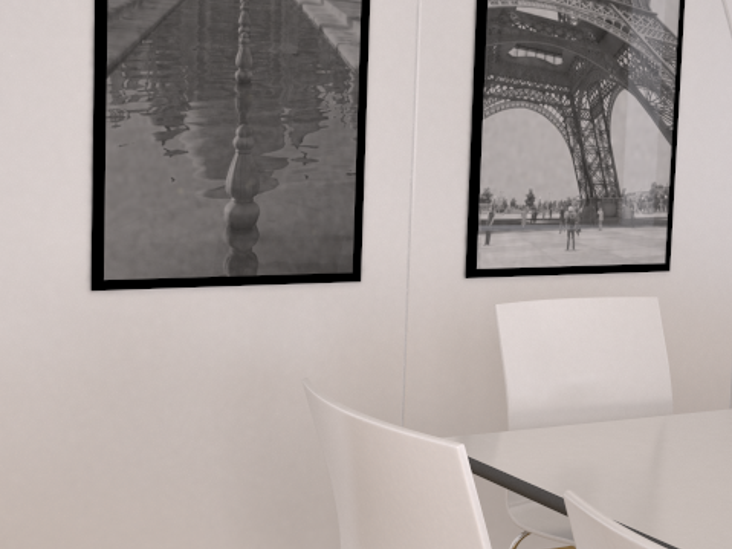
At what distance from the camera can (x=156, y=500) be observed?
3659 mm

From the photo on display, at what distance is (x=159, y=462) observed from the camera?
12.0 ft

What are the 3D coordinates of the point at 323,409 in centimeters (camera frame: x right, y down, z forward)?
(-7, 20, 207)

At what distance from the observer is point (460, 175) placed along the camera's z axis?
3991mm

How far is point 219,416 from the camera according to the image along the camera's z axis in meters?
3.72

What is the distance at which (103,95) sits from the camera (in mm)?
3445

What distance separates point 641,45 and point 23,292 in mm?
2053

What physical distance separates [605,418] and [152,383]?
1209 mm

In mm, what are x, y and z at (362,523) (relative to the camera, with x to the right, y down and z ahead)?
(-5, 385, 2104)

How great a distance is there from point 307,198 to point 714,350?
64.0 inches

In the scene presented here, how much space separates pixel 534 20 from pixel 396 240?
0.79 m

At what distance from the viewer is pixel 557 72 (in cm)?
409

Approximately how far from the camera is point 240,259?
12.0 feet

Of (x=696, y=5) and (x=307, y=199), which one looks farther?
(x=696, y=5)

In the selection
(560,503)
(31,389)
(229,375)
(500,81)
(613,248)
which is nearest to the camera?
(560,503)

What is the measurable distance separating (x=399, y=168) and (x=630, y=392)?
1.03 m

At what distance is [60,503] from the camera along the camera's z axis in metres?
3.53

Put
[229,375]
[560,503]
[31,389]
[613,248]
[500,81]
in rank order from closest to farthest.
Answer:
[560,503]
[31,389]
[229,375]
[500,81]
[613,248]

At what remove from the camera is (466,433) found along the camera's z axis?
4.11 metres

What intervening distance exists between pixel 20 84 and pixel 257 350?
3.16ft

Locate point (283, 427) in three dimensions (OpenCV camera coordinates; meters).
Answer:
(-0.23, 0.43, 3.82)

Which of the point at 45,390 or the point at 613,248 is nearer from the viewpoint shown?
the point at 45,390

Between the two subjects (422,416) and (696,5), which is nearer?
(422,416)
